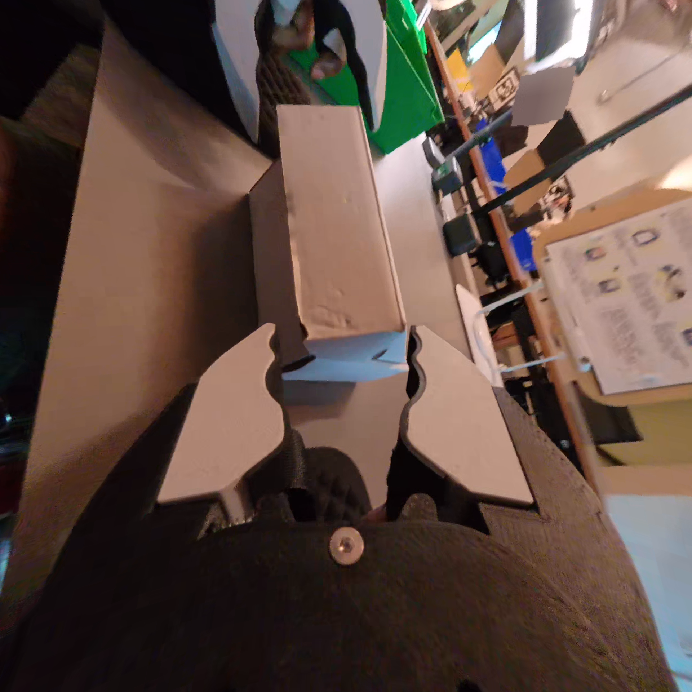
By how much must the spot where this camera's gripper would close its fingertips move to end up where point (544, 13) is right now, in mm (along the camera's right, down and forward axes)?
(421, -696, 471)

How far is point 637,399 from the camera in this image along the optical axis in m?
0.445

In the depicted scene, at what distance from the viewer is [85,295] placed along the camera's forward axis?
0.444ft

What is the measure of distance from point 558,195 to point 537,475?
2.598 metres

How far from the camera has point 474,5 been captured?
4.465 metres

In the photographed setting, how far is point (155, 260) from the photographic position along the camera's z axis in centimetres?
16.4

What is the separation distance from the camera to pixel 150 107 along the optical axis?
0.190m

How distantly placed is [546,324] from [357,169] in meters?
2.104

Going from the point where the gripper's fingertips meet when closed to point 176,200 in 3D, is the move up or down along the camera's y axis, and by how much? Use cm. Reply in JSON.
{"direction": "up", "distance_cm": 8.4}

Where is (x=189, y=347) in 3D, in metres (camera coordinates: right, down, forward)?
(-0.089, 0.001, 0.164)

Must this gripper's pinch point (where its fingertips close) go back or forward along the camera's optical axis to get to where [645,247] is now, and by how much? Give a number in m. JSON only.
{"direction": "forward", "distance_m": 0.337}

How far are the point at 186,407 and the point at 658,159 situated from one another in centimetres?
555.9

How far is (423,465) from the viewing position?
6.8cm

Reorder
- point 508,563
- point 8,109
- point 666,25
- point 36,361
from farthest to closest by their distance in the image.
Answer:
1. point 666,25
2. point 8,109
3. point 36,361
4. point 508,563

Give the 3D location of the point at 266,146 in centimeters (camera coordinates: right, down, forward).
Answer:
(-7.1, -17.8, 25.9)

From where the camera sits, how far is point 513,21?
1.995 meters

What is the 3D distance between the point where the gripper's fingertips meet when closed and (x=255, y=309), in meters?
0.091

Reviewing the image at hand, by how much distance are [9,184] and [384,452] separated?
0.306 meters

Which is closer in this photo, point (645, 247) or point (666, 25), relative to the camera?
point (645, 247)

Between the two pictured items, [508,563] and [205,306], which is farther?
[205,306]

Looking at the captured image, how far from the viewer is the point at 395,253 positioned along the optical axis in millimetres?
426

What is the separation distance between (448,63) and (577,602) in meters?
3.683

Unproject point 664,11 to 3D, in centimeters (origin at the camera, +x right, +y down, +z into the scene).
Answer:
(398.8, -419.2, 364.0)

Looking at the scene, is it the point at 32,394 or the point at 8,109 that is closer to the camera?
the point at 32,394

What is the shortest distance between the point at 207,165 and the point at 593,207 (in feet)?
16.158

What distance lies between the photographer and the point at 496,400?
0.086 meters

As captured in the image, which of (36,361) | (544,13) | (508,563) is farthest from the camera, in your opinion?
(544,13)
